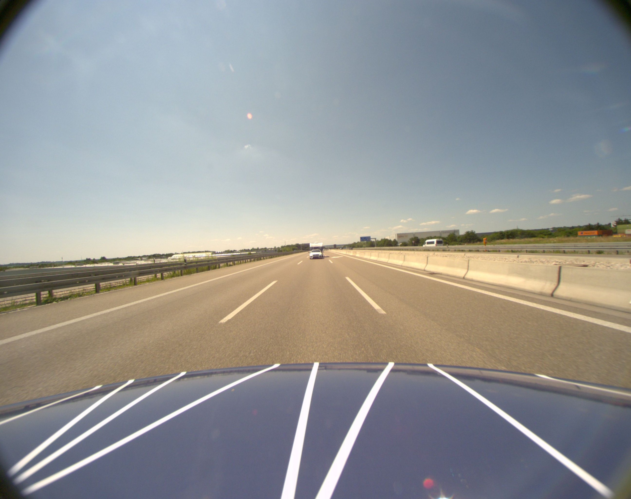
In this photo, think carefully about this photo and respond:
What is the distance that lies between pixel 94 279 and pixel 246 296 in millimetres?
6857

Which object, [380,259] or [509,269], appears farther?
[380,259]

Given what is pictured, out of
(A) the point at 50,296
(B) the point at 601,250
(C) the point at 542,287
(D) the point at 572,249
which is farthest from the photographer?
(D) the point at 572,249

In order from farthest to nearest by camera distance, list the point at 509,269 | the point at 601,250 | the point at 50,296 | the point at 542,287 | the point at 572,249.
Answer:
1. the point at 572,249
2. the point at 601,250
3. the point at 50,296
4. the point at 509,269
5. the point at 542,287

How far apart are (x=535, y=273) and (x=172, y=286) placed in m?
14.5

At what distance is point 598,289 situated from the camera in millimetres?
5031

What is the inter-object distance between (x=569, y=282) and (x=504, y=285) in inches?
73.1

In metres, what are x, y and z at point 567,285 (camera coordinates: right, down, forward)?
(6.41, 0.85, 5.68)

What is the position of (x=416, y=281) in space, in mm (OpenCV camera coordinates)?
(4482, 1307, 9979)

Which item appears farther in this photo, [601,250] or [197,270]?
[601,250]

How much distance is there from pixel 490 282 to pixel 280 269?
13490mm

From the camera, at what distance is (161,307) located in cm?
687

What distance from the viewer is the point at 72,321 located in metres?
5.78

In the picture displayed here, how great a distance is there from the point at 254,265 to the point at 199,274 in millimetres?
7164

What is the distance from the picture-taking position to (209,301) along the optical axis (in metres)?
7.47

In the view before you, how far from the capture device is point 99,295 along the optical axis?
1000cm

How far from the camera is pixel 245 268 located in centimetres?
2035

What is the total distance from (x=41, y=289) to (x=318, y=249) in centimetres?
3179

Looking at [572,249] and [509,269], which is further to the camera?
[572,249]

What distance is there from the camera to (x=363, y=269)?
15681 millimetres

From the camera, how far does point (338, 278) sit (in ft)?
39.0

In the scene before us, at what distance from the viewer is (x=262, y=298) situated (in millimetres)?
7548

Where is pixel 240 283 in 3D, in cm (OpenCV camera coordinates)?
(-392, 159, 1136)
